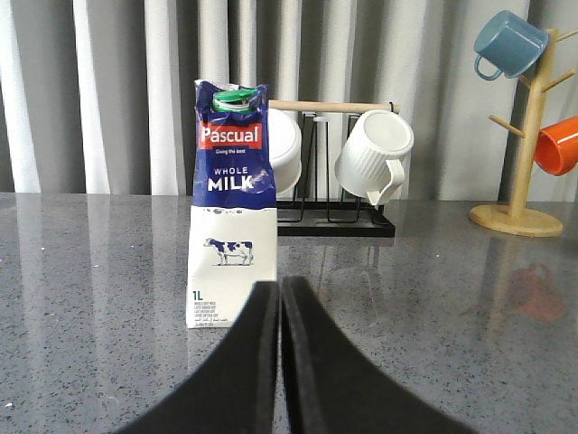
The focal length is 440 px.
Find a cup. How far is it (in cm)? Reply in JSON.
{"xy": [368, 165], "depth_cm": 56.5}
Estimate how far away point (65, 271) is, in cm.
47.7
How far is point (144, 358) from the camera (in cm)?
34.3
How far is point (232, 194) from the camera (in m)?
0.344
